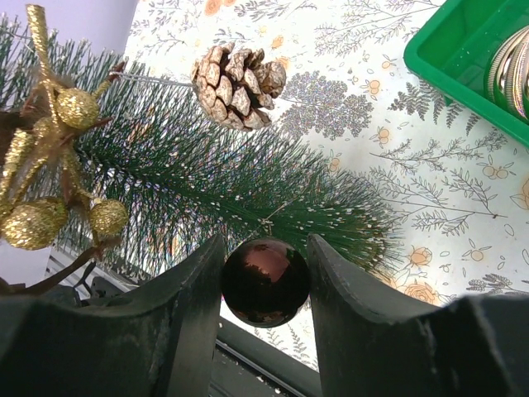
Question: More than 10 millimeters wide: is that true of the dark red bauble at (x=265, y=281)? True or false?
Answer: true

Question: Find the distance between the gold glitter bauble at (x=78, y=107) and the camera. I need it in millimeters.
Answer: ~103 millimeters

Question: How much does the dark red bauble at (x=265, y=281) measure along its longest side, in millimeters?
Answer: ~34 millimeters

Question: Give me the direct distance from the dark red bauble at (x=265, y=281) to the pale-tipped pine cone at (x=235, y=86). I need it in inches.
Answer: ~3.1 inches

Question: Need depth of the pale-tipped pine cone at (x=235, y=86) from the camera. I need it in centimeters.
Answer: ~13.3 centimeters

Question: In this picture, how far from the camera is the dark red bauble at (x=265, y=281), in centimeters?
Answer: ~11.7 centimeters

